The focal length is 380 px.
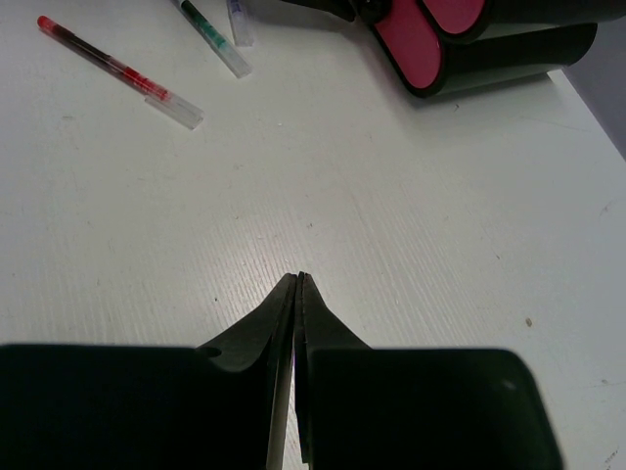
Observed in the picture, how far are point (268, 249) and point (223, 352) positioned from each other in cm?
19.5

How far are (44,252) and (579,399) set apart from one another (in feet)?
1.263

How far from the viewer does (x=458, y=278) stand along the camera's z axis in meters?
0.296

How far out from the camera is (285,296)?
117mm

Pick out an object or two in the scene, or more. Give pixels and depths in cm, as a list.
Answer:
- pale pen (239, 20): 33.3 cm
- red pen (118, 70): 28.7 cm
- green pen (212, 37): 31.8 cm

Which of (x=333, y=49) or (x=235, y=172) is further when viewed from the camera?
(x=333, y=49)

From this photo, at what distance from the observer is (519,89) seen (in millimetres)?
399

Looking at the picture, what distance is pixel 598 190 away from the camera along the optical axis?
372 millimetres

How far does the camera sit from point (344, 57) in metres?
0.354

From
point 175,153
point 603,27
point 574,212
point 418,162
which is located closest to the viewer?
point 175,153

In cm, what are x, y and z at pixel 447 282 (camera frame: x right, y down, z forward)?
(10.3, 3.2, 29.3)

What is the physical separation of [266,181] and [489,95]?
0.839 ft

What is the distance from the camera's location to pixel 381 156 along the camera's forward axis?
0.322 meters

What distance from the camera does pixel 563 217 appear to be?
1.140 feet

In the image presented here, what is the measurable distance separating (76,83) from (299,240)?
0.202 meters

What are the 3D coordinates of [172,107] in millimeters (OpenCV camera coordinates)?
(-107, -102, 290)

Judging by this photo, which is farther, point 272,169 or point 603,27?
point 603,27

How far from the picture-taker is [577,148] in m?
0.388
